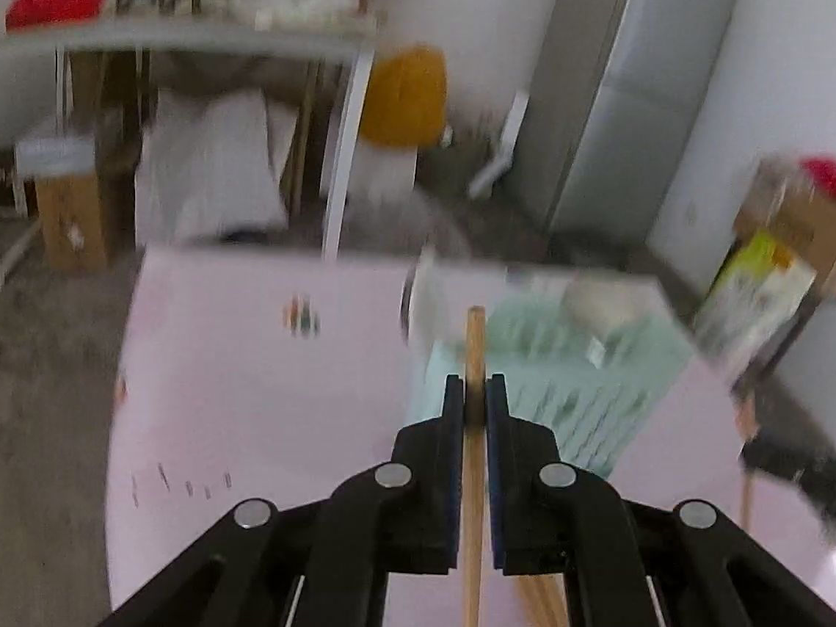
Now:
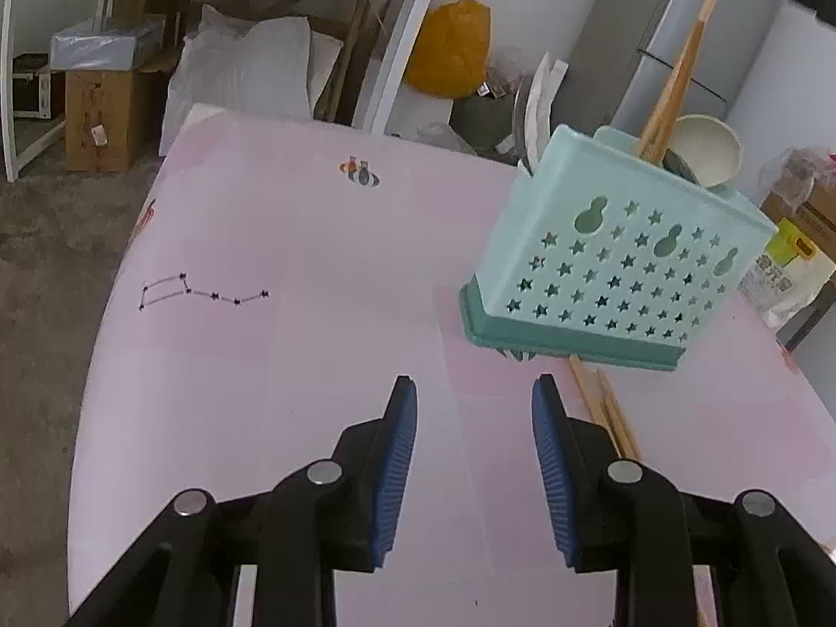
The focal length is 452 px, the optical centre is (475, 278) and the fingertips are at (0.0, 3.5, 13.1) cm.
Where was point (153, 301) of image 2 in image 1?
[141, 493]
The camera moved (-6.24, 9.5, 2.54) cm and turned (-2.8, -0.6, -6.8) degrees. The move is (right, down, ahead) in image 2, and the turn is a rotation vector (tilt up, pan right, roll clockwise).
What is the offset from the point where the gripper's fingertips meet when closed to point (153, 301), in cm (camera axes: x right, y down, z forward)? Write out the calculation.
Match in image 1: (141, 493)
Lens distortion: too large to triangulate
Depth ≈ 20.2 cm
Right of the camera ≈ -17.8 cm
Down from the camera ≈ 1.3 cm
From the fingertips = (right, down, depth) - fingertips = (-17.8, 1.3, 20.2) - (0.0, 3.5, 13.1) = (-17.8, -2.2, 7.1) cm
Between the fingers? no
